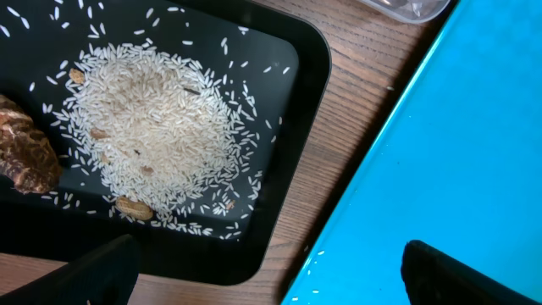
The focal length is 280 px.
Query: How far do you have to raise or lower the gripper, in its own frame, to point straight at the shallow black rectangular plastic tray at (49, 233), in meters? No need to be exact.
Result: down by 0.07
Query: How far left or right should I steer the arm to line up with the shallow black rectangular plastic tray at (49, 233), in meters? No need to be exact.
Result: left by 0.16
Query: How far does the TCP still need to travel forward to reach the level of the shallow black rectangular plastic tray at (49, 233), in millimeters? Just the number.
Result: 81
